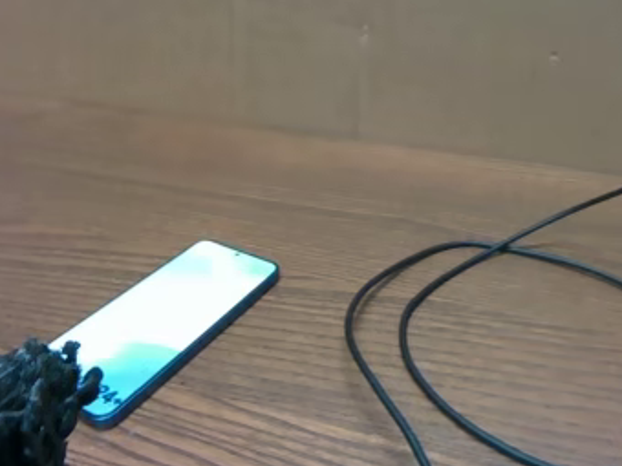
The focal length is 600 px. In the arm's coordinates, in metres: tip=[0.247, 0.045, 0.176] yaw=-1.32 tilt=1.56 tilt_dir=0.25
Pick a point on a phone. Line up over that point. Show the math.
Phone: at (143, 335)
Where the gripper would land: below the image
Gap right in the image: about -0.128 m
Gap up in the image: about 0.207 m
Image right, in the arm's axes = (cos(yaw), sin(yaw)) = (cos(-1.32), sin(-1.32)) = (0.248, -0.969)
Image up, in the arm's axes = (-sin(yaw), cos(yaw)) = (0.969, 0.248)
Move = gap right * image right + gap up * image up = -0.128 * (0.248, -0.969) + 0.207 * (0.969, 0.248) = (0.169, 0.175) m
Target = tip + move = (0.247, 0.045) + (0.169, 0.175) = (0.416, 0.220) m
Length of the move = sqrt(0.169^2 + 0.175^2) = 0.243 m
Lined up already (within 0.02 m)? 0.243 >= 0.02, so no
